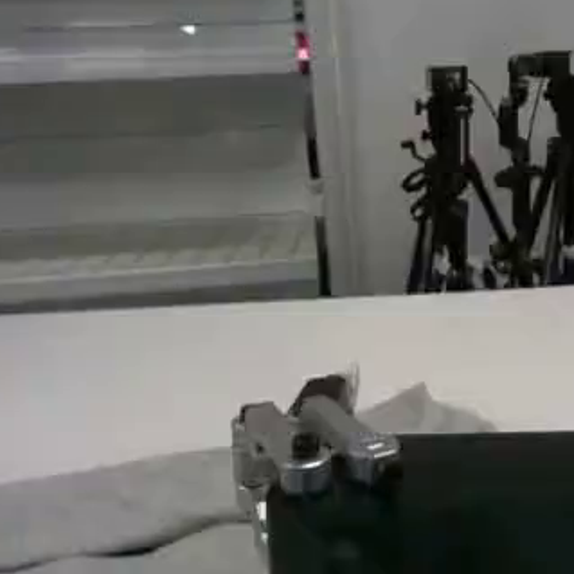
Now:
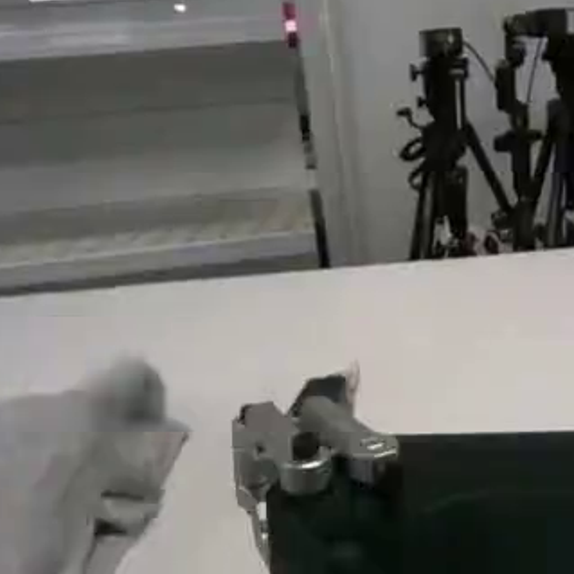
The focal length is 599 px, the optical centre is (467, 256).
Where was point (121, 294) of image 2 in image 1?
[127, 315]
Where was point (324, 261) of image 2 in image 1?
[325, 288]
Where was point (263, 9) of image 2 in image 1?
[278, 42]
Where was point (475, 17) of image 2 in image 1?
[480, 54]
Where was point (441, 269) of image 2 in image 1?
[441, 301]
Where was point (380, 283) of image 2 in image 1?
[382, 313]
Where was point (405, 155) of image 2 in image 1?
[407, 186]
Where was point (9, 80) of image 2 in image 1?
[23, 99]
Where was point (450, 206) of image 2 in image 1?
[450, 237]
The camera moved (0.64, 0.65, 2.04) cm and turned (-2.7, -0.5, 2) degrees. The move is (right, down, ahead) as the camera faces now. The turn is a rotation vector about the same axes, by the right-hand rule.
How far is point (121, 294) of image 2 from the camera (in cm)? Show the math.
Match in image 1: (127, 315)
Lens distortion: small
Corrected for the turn = (127, 315) rotated by (2.7, 0.5, -2) degrees = (137, 298)
Shift in x = 137 - 121 = 16 px
Pixels from centre = 137 - 467 = -330 px
Depth = (focal length · move right - pixels from centre · move ahead) / shift = (599 · 0.64 - (-330) · 2.04) / 16 = (383.36 - (-673.2)) / 16 = 1056.56 / 16 = 66.0 cm
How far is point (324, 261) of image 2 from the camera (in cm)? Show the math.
Match in image 1: (325, 288)
Lens distortion: small
Corrected for the turn = (325, 288) rotated by (2.7, 0.5, -2) degrees = (331, 265)
Shift in x = 331 - 324 = 7 px, too small to triangulate
Estimated depth ≈ 96.7 cm
